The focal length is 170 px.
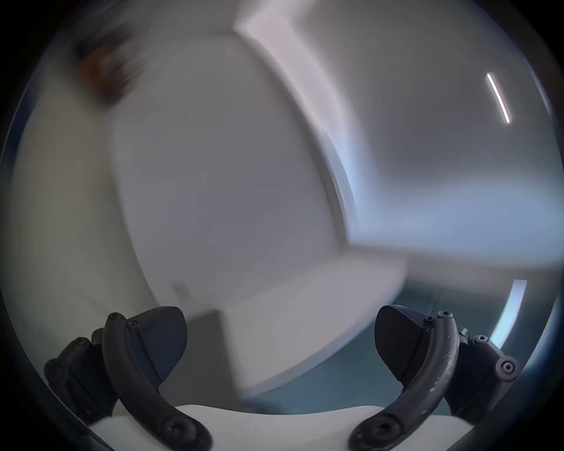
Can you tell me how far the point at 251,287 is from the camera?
4.678 feet

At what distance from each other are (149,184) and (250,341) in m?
1.29

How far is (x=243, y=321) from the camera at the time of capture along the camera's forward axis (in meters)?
1.03

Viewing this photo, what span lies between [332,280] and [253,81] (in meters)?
2.18

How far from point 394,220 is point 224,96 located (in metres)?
2.10

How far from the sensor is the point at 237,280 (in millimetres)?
1358

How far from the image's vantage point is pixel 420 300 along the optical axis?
1.05m

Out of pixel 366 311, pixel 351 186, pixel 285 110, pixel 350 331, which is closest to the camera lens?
pixel 350 331

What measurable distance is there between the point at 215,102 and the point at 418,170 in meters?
1.94

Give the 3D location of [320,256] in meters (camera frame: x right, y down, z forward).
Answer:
(0.419, 0.335, 1.788)

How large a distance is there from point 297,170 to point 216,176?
778 millimetres

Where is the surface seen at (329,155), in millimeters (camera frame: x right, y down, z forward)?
(518, -777, 1682)

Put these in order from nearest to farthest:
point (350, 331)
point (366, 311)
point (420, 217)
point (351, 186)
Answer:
point (350, 331) → point (366, 311) → point (420, 217) → point (351, 186)

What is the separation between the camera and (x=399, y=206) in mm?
1429

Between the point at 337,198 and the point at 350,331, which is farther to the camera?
the point at 337,198

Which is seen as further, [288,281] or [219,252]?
[288,281]

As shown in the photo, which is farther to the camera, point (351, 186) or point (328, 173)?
point (351, 186)

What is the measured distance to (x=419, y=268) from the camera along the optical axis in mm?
1147

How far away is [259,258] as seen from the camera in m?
1.45

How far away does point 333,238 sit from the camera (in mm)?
1855

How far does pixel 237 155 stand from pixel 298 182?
2.085 feet

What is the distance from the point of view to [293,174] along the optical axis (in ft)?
5.14

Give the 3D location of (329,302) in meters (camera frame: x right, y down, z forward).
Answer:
(0.354, 0.573, 1.129)
